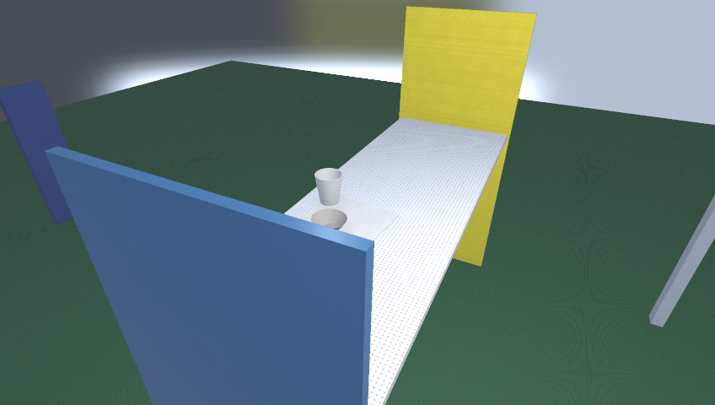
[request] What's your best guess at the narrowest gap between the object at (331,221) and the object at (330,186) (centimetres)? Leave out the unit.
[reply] 7.3
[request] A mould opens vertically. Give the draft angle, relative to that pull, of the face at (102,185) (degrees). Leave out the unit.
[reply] 0
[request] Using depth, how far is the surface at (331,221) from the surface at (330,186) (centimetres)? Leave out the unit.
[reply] 11.4
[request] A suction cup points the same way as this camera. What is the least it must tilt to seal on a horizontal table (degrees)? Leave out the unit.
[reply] 59
